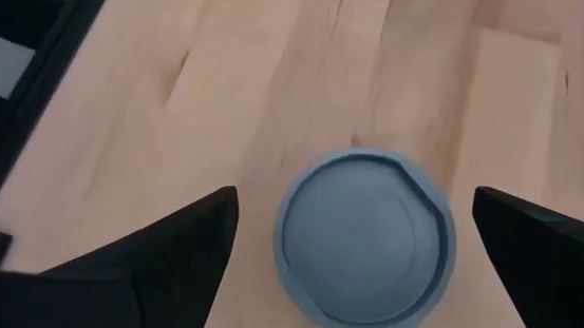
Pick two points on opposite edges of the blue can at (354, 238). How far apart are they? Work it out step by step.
Physical size ~ 6.2 cm
Opposite edges: (275, 238), (454, 238)
Size in pixels = 454 - 275 = 179 px
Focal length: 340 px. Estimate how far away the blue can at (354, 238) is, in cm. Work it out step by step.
Depth = focal length * physical size / size in pixels = 340 * 6.2 / 179 = 11.8 cm
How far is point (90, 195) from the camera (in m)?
0.151
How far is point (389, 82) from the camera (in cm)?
16.7
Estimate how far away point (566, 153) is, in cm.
15.9
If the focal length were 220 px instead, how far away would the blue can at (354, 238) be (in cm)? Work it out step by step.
Depth = focal length * physical size / size in pixels = 220 * 6.2 / 179 = 7.6 cm
